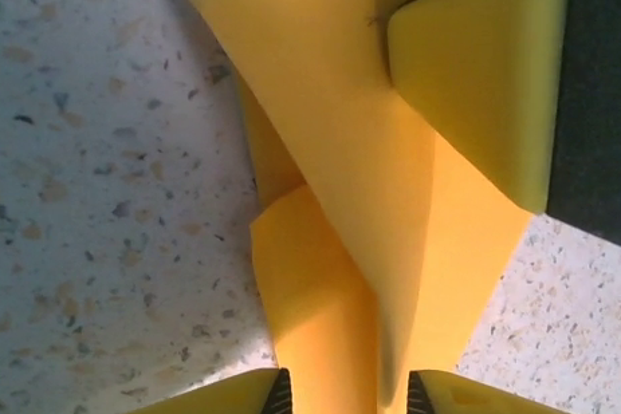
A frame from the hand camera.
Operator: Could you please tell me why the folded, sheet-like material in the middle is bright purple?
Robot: It isn't purple; the folded material is a yellow-orange colour.
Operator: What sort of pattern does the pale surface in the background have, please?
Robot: Scattered speckles and flecks
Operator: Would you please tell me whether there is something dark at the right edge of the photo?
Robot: Yes, there is a dark area along the upper right edge.
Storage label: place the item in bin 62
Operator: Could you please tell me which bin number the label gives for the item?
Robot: Bin 62
Operator: What's the spacing between the jaw tips and the orange paper @ (342, 83) (millimeters)? Roughly is fine. Use a full sentence.
Robot: The gap from the gripper tips to the orange paper @ (342, 83) is around 56 millimeters.
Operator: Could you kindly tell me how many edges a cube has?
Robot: A cube has twelve edges.
